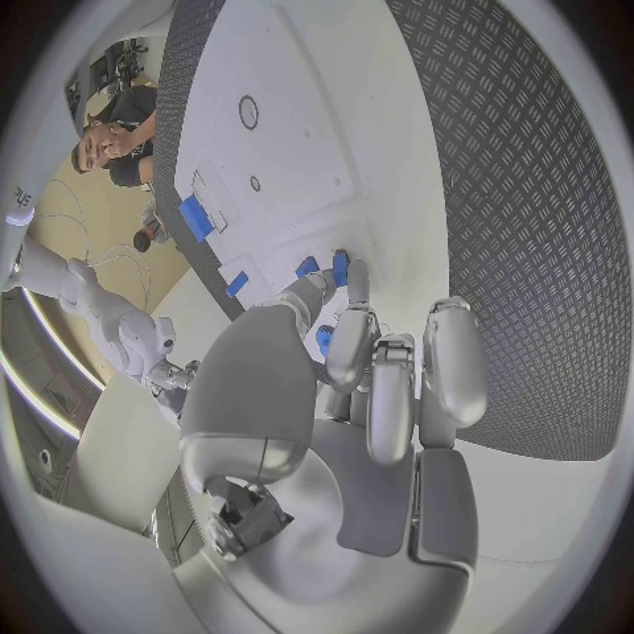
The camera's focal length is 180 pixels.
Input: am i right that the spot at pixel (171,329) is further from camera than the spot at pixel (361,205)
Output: Yep
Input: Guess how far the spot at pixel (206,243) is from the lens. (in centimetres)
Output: About 33.4 cm from the camera.
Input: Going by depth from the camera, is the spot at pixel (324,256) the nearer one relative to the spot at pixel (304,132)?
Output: Nope
